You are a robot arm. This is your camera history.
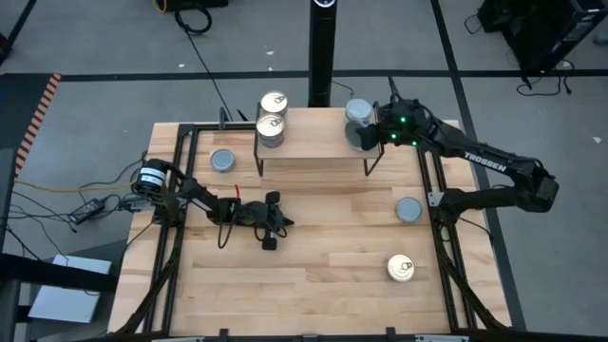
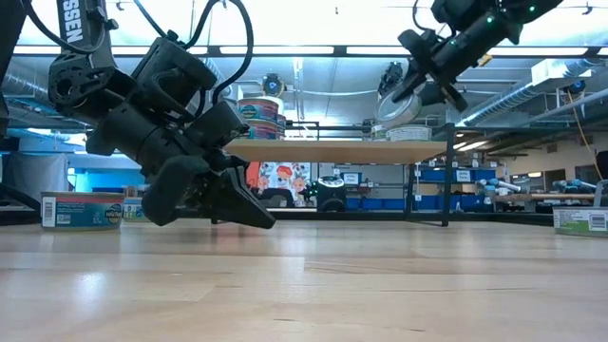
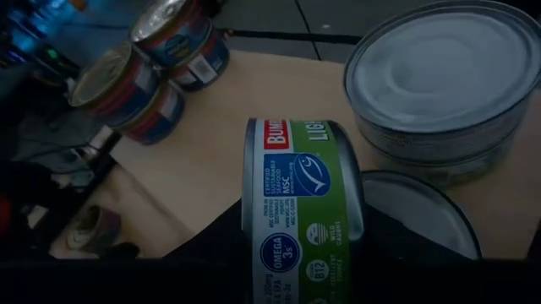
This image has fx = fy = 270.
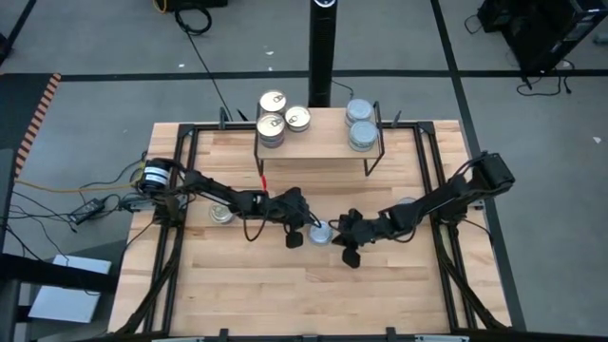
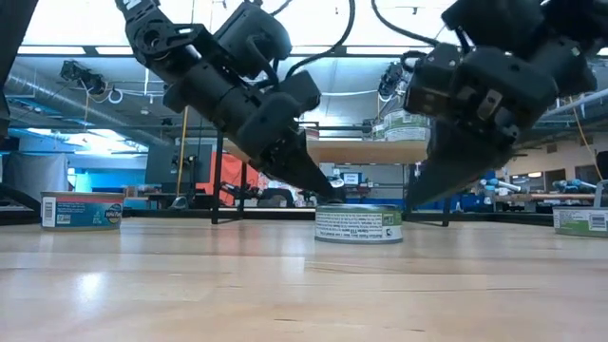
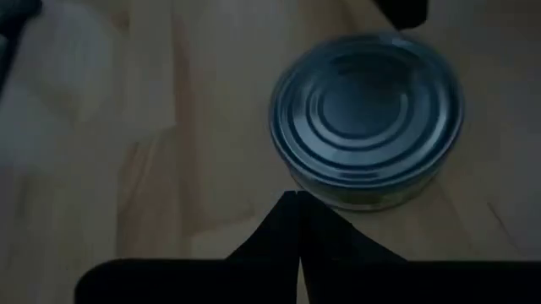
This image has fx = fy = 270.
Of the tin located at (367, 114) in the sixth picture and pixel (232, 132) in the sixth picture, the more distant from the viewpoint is pixel (232, 132) in the sixth picture.
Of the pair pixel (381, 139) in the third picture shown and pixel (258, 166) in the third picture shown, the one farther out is pixel (381, 139) in the third picture shown.
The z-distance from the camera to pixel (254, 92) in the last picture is 7.1 in.
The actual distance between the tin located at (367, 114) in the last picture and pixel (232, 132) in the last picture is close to 3.4 in.
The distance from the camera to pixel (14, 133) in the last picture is 9.5 in.
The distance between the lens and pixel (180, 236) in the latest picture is 6.1 in.
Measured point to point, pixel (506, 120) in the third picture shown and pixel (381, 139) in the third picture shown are 2.0 in apart.
